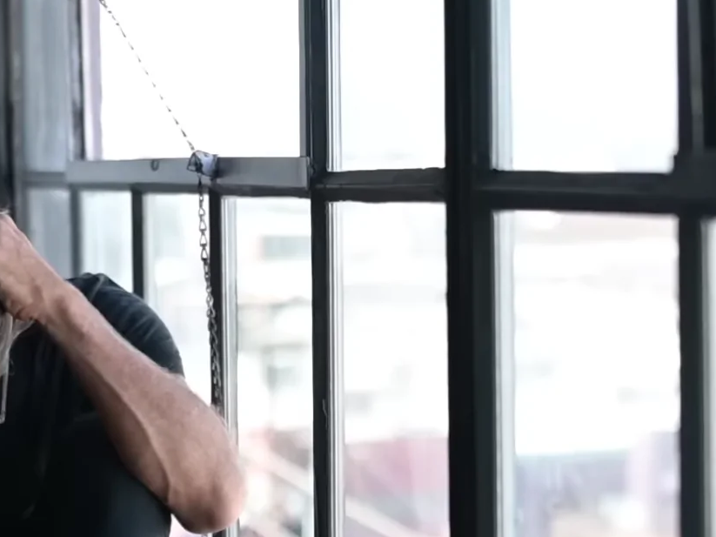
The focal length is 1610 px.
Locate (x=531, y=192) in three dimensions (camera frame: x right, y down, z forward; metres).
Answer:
(0.15, -0.06, 1.38)

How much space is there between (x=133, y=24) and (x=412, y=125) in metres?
0.89

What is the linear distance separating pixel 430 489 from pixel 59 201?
4.07 ft

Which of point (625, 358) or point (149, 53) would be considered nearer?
point (625, 358)

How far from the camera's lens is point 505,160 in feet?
4.78

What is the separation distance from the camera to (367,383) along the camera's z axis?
69.4 inches

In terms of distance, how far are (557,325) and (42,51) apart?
1.57 metres

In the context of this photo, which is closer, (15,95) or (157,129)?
(157,129)

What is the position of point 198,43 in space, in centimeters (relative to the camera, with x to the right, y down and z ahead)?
(-22, -30, 220)

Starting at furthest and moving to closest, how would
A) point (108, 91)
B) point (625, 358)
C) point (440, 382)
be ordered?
point (108, 91)
point (440, 382)
point (625, 358)

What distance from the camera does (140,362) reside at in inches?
68.4

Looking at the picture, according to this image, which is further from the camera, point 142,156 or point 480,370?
point 142,156

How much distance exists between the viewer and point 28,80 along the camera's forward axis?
2760 millimetres

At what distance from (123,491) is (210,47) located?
72 centimetres

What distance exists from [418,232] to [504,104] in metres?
0.22

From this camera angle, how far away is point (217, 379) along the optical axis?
2090 millimetres

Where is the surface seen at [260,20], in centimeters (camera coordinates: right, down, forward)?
(-12, -31, 202)

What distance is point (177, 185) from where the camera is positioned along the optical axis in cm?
217

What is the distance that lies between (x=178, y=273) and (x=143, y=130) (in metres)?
0.25

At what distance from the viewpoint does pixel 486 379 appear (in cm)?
146

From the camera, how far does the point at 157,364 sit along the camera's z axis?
1.79 m

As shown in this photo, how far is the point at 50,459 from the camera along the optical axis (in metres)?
1.82

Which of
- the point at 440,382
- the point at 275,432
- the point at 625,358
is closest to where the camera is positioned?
the point at 625,358
